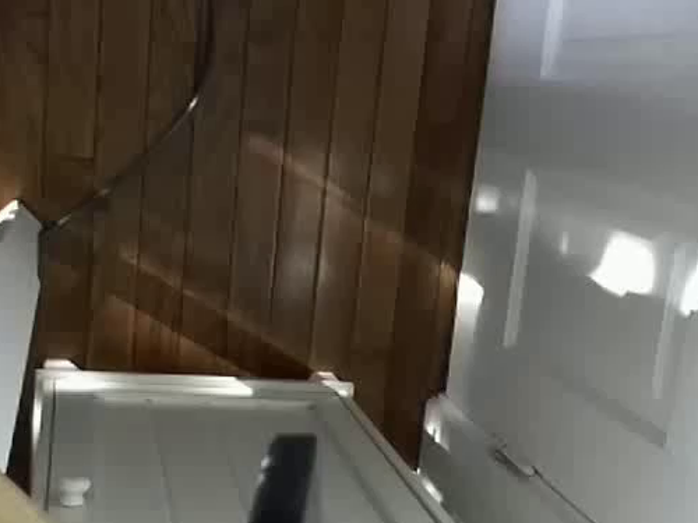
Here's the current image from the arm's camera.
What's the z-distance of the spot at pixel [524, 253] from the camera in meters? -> Roughly 1.28 metres
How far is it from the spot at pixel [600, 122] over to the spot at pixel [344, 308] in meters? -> Roughly 0.50 metres
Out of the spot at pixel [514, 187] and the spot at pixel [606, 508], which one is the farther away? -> The spot at pixel [514, 187]
